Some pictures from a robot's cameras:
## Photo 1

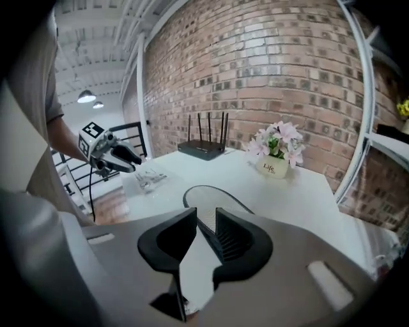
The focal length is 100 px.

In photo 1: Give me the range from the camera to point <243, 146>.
22.4 inches
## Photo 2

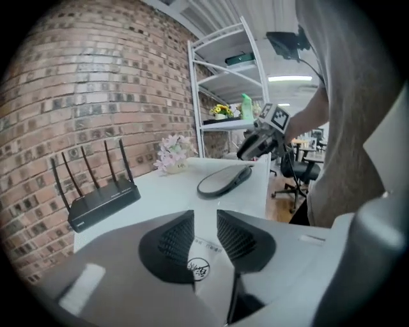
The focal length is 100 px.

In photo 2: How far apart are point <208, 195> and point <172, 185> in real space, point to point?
7.1 inches
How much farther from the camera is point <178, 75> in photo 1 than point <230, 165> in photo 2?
6.6 inches
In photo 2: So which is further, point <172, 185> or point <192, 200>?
Point <172, 185>
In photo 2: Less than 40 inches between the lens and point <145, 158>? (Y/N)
Y
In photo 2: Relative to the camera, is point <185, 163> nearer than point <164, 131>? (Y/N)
Y
